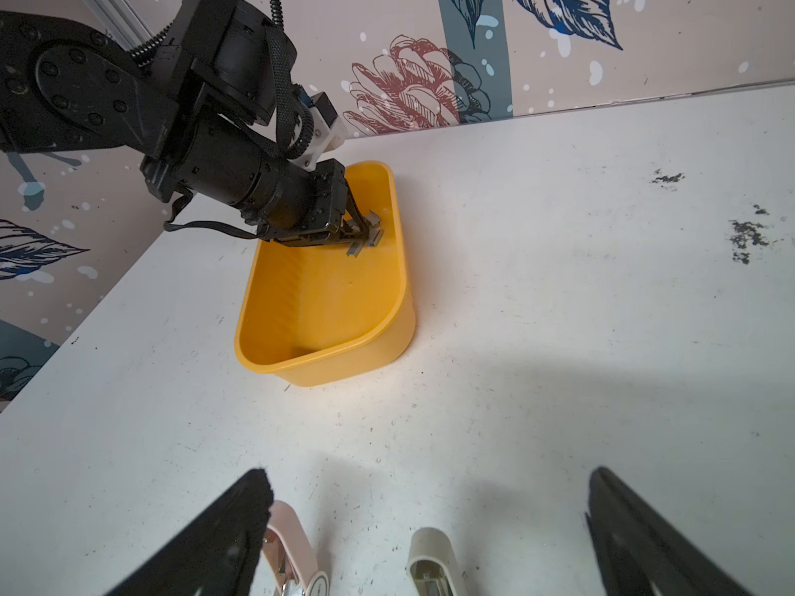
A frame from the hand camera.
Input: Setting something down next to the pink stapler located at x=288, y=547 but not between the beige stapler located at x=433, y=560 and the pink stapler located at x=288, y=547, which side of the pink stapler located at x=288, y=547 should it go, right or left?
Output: left
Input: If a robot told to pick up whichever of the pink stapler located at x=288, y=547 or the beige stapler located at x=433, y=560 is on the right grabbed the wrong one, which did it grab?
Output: the pink stapler
